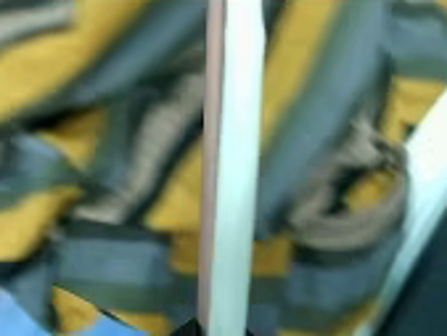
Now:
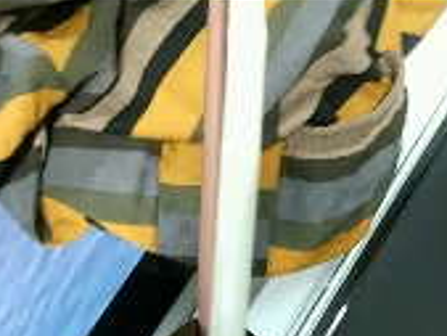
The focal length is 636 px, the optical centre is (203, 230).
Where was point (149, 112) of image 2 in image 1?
[161, 202]
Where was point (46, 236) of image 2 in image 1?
[56, 326]
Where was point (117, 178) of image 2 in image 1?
[130, 269]
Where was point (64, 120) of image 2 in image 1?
[78, 213]
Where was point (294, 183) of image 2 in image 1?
[305, 268]
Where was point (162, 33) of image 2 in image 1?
[171, 125]
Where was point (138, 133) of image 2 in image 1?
[151, 224]
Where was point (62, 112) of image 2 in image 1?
[75, 206]
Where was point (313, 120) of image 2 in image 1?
[323, 210]
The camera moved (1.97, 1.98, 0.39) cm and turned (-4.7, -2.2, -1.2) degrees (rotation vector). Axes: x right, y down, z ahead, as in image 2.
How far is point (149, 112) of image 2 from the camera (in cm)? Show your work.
Match in image 1: (161, 202)
Lens distortion: small
Without the rotation = (161, 202) rotated by (4.7, 2.2, 1.2) degrees = (186, 149)
Parallax in x = 186 - 149 = 37 px
Pixels from centre = 186 - 203 = -17 px
Depth = (focal length · move right - pixels from centre · move ahead) / parallax = (636 · 1.97 - (-17) · 0.39) / 37 = (1252.92 - (-6.63)) / 37 = 1259.55 / 37 = 34.0 cm
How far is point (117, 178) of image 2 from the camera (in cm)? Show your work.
Match in image 1: (130, 269)
Lens distortion: small
Without the rotation = (130, 269) rotated by (4.7, 2.2, 1.2) degrees = (155, 215)
Parallax in x = 155 - 117 = 38 px
Pixels from centre = 155 - 203 = -48 px
Depth = (focal length · move right - pixels from centre · move ahead) / parallax = (636 · 1.97 - (-48) · 0.39) / 38 = (1252.92 - (-18.72)) / 38 = 1271.64 / 38 = 33.5 cm
